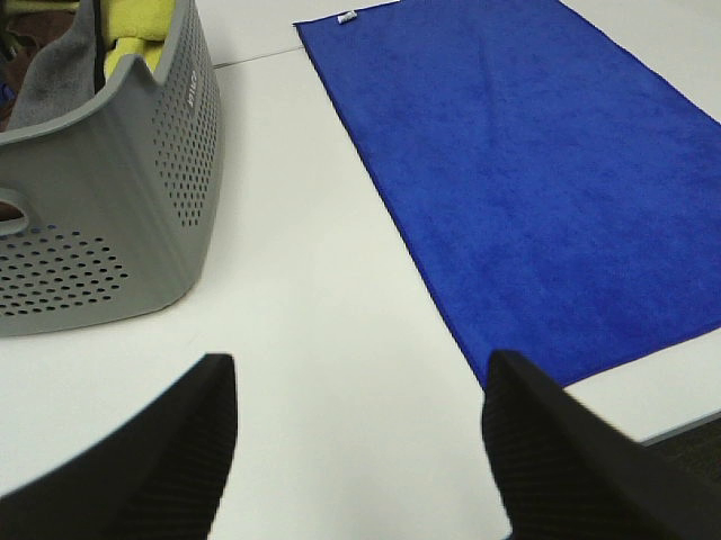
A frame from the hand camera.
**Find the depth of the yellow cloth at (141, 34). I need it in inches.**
About 21.5 in from the camera.

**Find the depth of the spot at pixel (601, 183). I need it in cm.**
The camera is 50.3 cm from the spot at pixel (601, 183).

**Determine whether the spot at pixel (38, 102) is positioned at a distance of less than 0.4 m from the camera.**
No

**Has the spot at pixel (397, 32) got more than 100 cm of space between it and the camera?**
No

